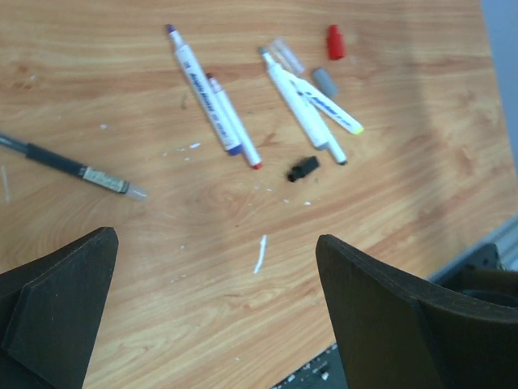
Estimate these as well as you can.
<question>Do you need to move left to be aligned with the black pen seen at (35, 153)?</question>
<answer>Yes</answer>
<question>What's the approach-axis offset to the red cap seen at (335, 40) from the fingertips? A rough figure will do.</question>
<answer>27 centimeters</answer>
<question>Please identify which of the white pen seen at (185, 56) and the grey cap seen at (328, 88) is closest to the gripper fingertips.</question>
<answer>The white pen</answer>
